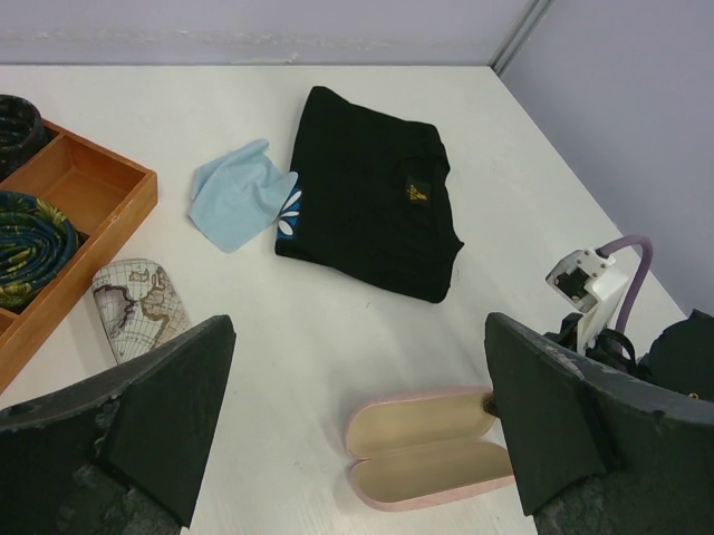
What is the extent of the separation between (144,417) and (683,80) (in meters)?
0.837

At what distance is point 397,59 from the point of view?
76.6 centimetres

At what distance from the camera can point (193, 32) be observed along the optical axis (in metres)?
0.561

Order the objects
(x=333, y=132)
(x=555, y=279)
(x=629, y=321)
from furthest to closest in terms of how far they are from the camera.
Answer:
1. (x=629, y=321)
2. (x=333, y=132)
3. (x=555, y=279)

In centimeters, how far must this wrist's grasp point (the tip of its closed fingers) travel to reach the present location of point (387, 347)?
31.7

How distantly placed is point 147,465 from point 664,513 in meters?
0.092

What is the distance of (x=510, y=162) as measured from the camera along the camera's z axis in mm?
710

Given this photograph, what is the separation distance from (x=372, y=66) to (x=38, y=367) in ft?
2.033

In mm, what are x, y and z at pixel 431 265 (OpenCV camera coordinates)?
(79, -1, 512)

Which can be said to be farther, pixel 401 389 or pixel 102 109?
pixel 102 109

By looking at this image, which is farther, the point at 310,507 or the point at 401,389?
the point at 401,389

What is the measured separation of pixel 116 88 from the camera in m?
0.509

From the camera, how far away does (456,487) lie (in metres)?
0.361

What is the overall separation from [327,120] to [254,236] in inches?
7.76

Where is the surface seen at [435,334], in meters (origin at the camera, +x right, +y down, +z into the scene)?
(0.080, 0.076, 0.487)

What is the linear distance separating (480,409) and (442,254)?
0.612 feet

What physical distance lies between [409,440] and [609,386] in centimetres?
35.3

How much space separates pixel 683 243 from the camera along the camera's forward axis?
70.8 cm

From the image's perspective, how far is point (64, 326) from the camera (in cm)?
36.1

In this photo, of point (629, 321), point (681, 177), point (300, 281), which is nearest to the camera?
point (300, 281)

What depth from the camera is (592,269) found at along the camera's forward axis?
312 mm

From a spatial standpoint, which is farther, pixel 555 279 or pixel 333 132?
pixel 333 132

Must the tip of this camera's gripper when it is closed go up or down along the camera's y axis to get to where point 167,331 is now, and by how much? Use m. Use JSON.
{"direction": "down", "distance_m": 0.034}

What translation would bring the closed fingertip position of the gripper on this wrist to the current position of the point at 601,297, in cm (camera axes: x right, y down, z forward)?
(17.6, 0.3, 16.6)

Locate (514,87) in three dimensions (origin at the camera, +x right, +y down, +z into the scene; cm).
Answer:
(31.0, -36.9, 89.0)

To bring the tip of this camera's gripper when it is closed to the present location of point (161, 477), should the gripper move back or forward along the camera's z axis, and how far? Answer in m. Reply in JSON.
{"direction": "back", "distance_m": 0.055}

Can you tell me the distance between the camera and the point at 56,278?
0.333 metres
